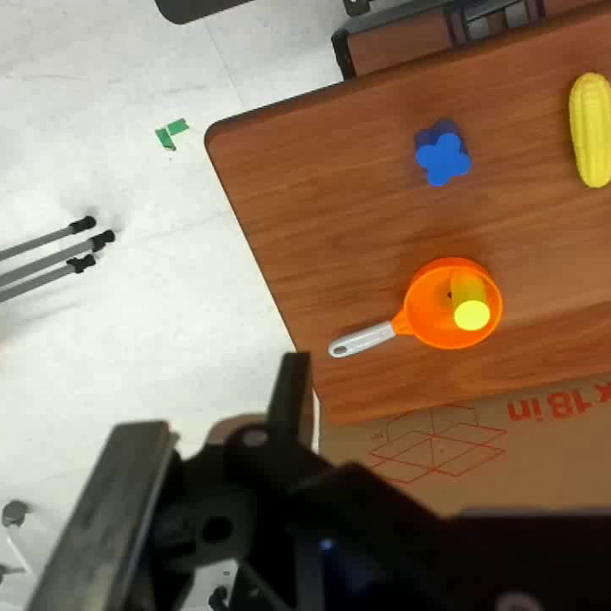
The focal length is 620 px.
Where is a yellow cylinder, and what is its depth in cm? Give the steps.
Pixel: (468, 287)
Edge pixels: (467, 272), (473, 330)
Size in pixels = sqrt((473 - 467)**2 + (330 - 272)**2) = 58 px
Physical size ~ 5.4 cm
Depth = focal length * physical size / size in pixels = 620 * 5.4 / 58 = 57.7 cm
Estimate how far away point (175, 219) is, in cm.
140.1
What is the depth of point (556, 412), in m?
0.68
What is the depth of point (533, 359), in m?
0.65
